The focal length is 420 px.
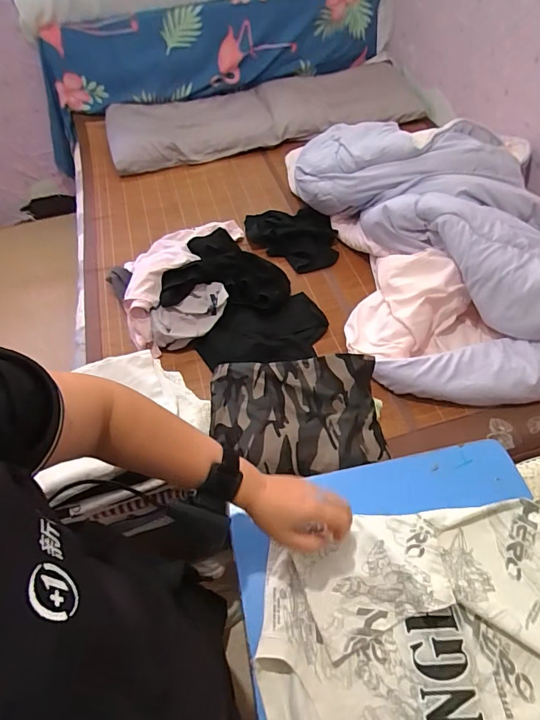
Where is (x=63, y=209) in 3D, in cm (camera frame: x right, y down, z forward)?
(-118.9, -86.5, 238.3)

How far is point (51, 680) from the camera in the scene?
6.89 inches

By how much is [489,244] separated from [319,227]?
23.43 inches

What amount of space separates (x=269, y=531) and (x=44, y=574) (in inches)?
11.46

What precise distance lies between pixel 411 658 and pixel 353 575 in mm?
98

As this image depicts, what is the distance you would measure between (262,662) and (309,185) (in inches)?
51.33

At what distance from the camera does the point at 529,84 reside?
138.6cm

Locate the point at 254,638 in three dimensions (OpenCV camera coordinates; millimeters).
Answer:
(-17, 312, 467)

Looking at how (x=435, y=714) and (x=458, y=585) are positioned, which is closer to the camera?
(x=435, y=714)

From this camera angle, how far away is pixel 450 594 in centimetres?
47.7

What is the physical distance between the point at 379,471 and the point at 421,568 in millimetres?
135

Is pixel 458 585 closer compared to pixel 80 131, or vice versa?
pixel 458 585

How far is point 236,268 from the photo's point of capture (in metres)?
1.289

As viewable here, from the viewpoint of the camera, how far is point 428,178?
3.930 ft

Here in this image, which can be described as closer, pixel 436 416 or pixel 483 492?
pixel 483 492

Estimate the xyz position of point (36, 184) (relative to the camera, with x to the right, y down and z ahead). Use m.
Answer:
(-1.272, -0.956, 2.256)

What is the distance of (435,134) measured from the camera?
1219mm

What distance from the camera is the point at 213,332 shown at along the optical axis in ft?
3.811

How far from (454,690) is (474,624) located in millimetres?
70

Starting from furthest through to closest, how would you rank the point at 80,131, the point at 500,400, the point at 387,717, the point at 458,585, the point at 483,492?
1. the point at 80,131
2. the point at 500,400
3. the point at 483,492
4. the point at 458,585
5. the point at 387,717

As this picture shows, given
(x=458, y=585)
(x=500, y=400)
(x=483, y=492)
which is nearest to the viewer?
(x=458, y=585)

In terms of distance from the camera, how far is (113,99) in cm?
192.3

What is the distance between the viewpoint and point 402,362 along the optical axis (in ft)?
3.357
